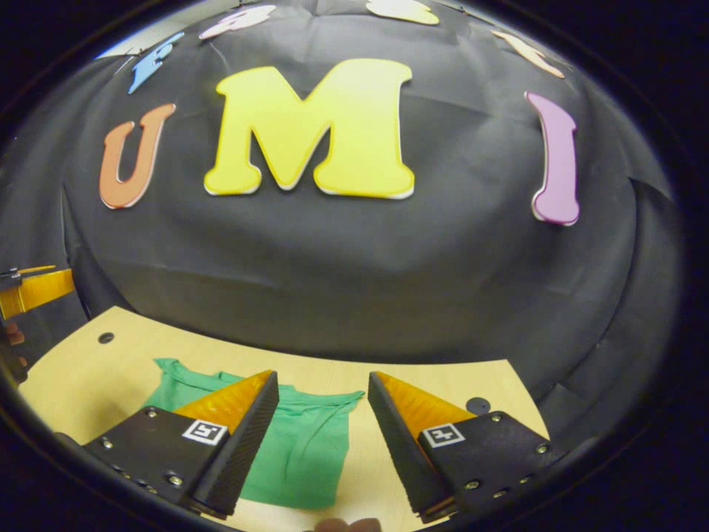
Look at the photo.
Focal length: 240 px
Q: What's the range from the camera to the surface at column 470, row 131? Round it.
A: Estimated at 29 centimetres.
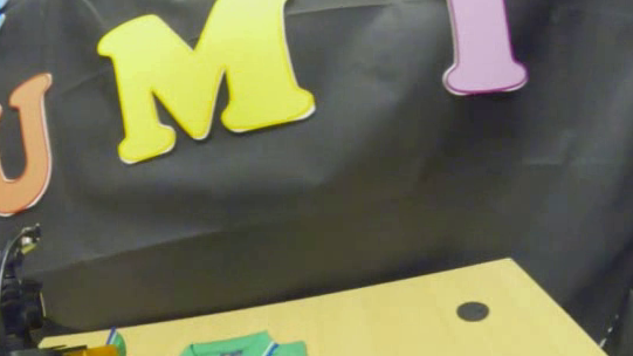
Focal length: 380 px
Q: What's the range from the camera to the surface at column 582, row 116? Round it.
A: Estimated at 56 centimetres.
